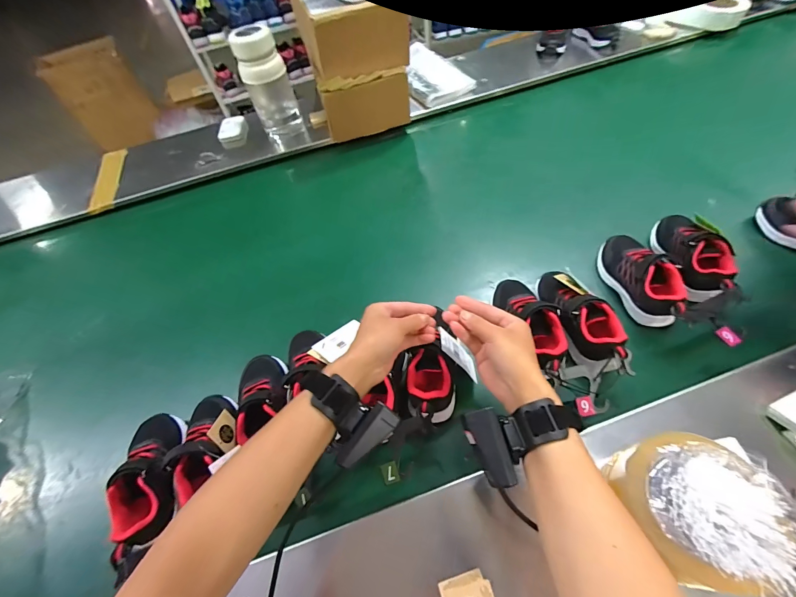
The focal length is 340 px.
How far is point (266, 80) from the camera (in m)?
0.749
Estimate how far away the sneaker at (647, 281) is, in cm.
50.3
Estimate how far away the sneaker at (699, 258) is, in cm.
51.3
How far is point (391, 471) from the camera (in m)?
0.389
